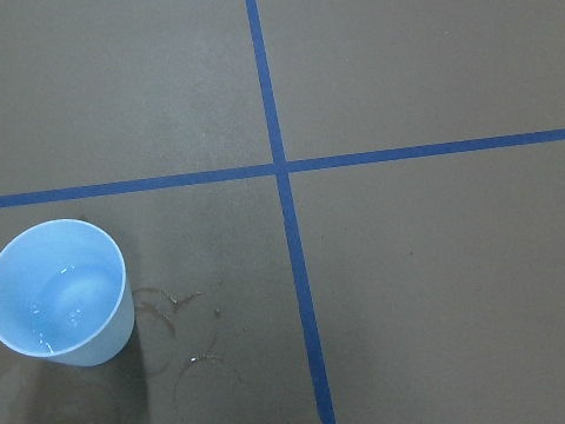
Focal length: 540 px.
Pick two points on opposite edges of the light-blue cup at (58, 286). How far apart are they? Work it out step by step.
Real span: about 8.0 cm
Opposite edges: (58, 220), (58, 362)
Span in pixels = 362 - 220 = 142 px
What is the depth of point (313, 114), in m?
0.46
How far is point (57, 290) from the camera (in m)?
0.36
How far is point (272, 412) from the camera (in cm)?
34.1
